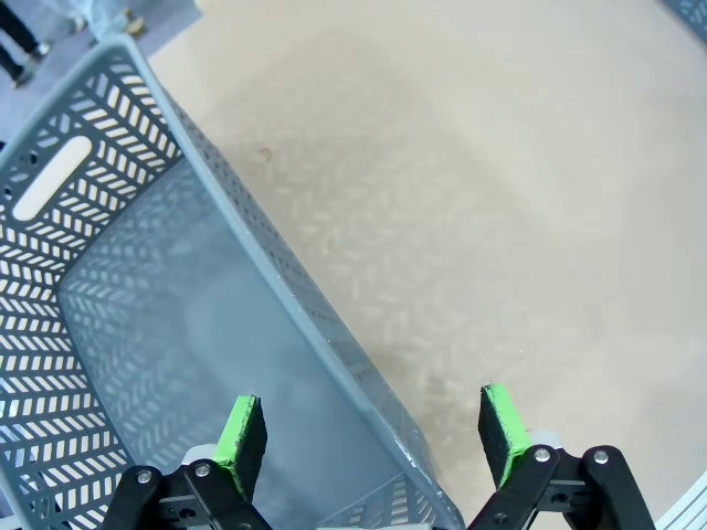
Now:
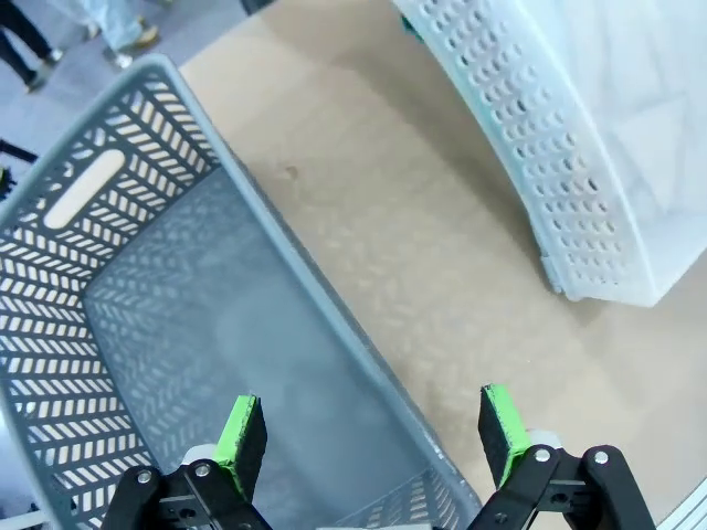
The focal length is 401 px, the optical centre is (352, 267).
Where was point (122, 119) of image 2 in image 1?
[87, 104]
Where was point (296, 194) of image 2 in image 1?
[270, 177]
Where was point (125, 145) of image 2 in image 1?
[91, 131]
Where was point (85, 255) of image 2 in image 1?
[57, 247]
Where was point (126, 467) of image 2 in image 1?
[102, 466]
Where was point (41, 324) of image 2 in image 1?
[13, 319]
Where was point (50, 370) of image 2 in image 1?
[21, 367]
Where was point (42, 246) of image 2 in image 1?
[12, 239]
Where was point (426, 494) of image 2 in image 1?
[408, 496]
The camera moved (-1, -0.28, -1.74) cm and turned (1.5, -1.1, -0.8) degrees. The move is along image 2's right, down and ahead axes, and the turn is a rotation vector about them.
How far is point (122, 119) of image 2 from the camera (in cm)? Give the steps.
Same point in image 1: (87, 104)
Lens distortion: too large to triangulate
Estimated depth ≈ 21.4 cm
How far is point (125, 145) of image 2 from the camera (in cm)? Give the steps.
Same point in image 1: (91, 131)
Lens distortion: too large to triangulate
Estimated depth ≈ 23.2 cm
